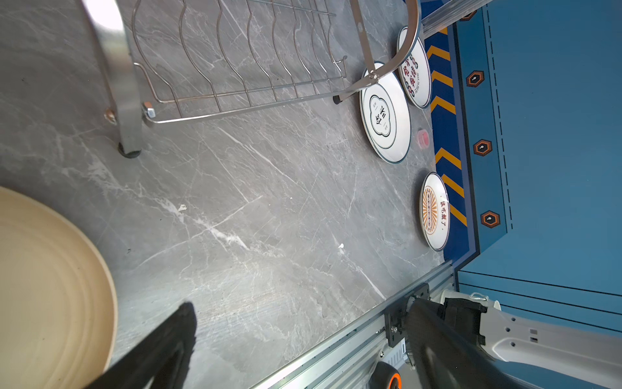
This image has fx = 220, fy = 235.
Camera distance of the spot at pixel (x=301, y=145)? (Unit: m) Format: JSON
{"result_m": 0.326}
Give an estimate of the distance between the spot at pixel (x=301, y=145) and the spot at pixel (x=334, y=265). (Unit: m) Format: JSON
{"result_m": 0.186}
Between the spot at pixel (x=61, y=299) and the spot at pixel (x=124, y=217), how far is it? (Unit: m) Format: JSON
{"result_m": 0.066}
